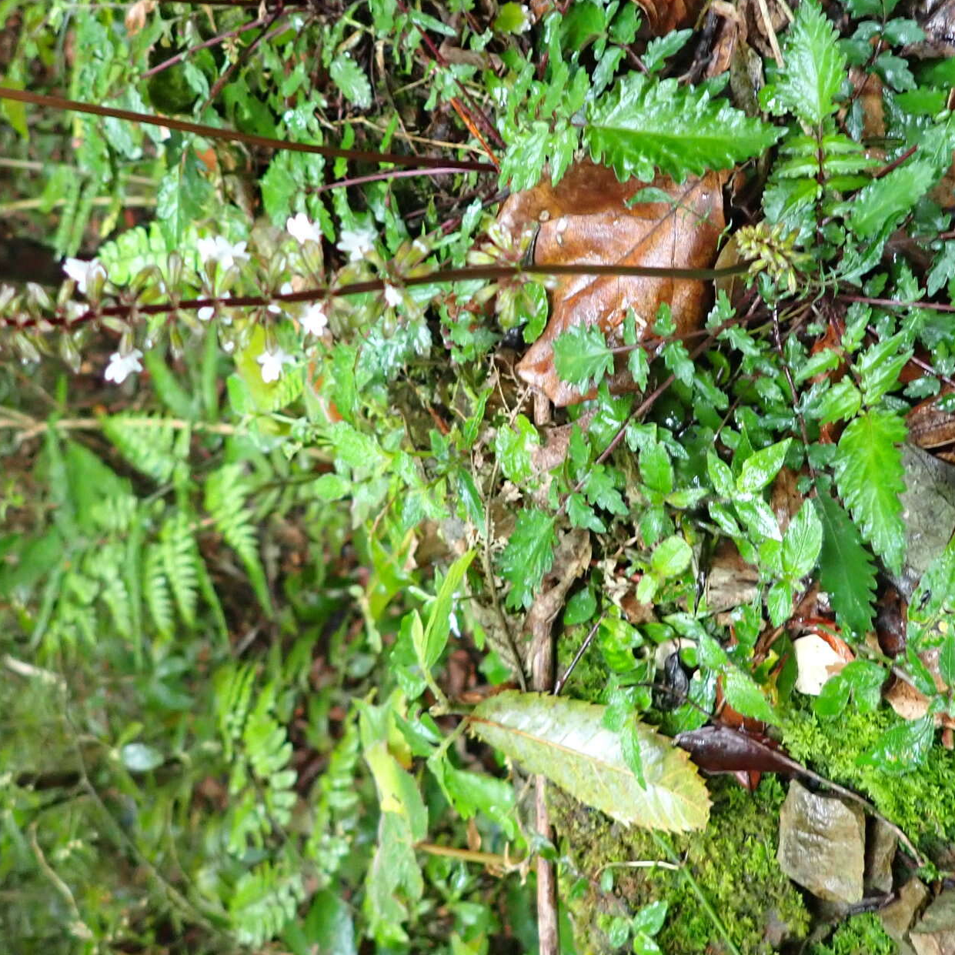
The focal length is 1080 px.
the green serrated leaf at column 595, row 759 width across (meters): 0.03
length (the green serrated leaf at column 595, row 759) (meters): 0.08
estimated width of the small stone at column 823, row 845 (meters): 0.03
